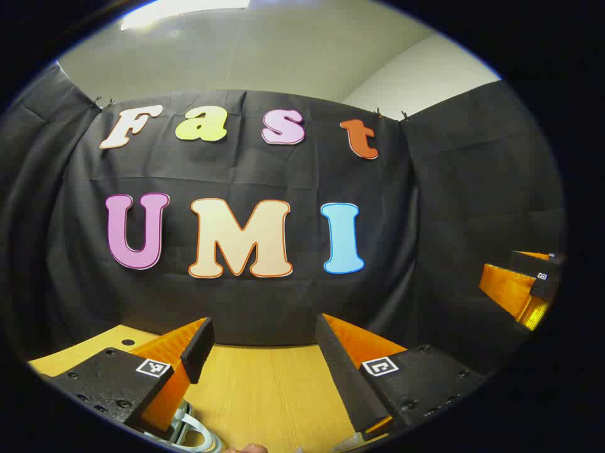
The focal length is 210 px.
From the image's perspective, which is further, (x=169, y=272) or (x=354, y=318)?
(x=354, y=318)

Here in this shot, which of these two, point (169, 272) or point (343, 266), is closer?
point (169, 272)

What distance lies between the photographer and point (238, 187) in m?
0.65

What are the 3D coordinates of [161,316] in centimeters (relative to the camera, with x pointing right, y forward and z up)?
(-48.5, 51.6, -37.1)

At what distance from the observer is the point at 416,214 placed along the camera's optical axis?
767 mm

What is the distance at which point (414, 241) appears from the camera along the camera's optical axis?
74.1 centimetres

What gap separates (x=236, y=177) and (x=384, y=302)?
2.501ft

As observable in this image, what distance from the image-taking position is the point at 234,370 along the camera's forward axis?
0.42 metres

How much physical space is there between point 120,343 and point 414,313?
1.11m

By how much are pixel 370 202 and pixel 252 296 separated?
0.60 metres

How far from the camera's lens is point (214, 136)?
66.5 centimetres

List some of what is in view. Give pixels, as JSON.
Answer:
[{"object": "bare wooden table", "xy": [267, 389]}]

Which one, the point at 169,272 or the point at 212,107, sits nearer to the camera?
the point at 169,272

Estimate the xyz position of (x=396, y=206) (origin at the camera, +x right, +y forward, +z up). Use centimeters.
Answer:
(39.6, 77.4, 9.6)

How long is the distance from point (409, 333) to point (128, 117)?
1.67 metres

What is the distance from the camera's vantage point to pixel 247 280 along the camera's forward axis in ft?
1.98

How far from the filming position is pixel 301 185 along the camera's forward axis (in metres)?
0.72

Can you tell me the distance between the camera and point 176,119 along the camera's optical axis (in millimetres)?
619
